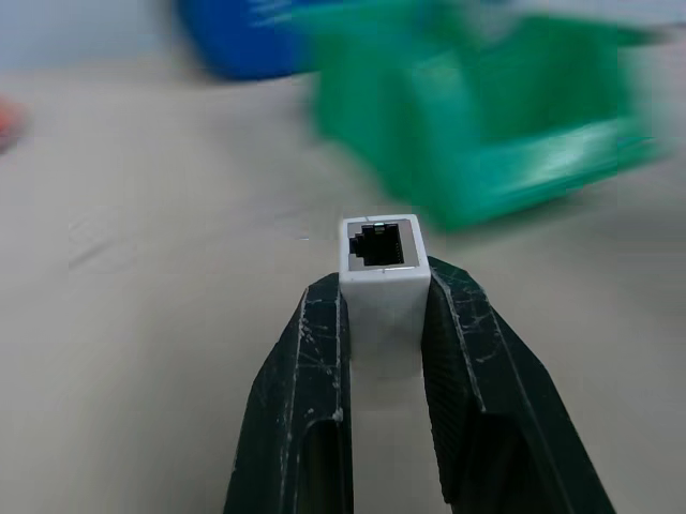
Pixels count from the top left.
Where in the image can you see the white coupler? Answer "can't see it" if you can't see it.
(384,257)
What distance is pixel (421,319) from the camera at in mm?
About 86 millimetres
